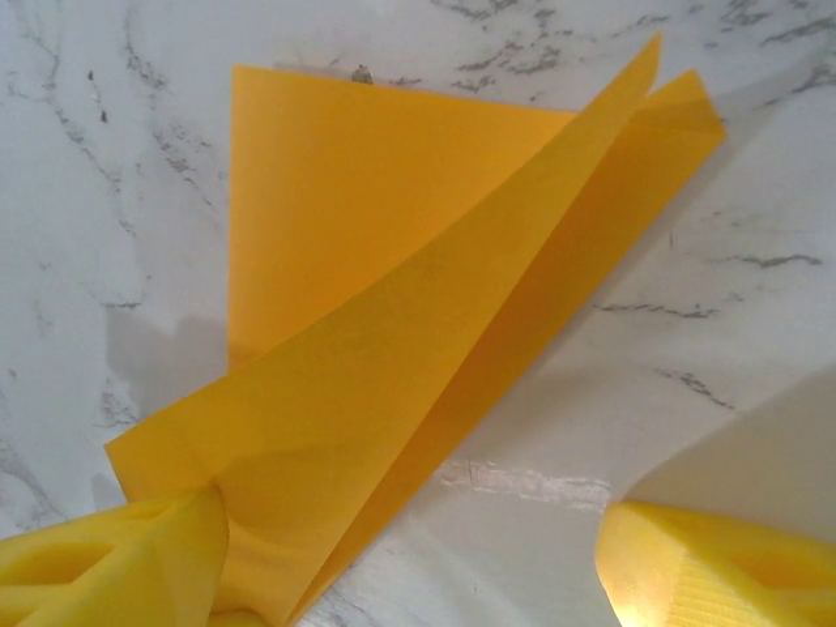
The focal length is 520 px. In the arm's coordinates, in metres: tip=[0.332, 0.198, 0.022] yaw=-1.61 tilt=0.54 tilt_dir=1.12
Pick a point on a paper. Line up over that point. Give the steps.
Paper: pixel (418, 301)
Spot straight below the gripper: (452, 482)
Gap right in the image ≈ 0.003 m
Gap up in the image ≈ 0.041 m
Image right, in the arm's axes = (cos(yaw), sin(yaw)) = (cos(-1.61), sin(-1.61)) = (-0.039, -0.999)
Image up, in the arm's axes = (-sin(yaw), cos(yaw)) = (0.999, -0.039)
Move = gap right × image right + gap up × image up = 0.003 × (-0.039, -0.999) + 0.041 × (0.999, -0.039) = (0.041, -0.005) m
Goal = tip + move = (0.332, 0.198) + (0.041, -0.005) = (0.373, 0.193) m
Length of the move = √(0.041² + (-0.005)²) = 0.041 m
Lined up already (within 0.02 m)? 0.041 ≥ 0.02, so no
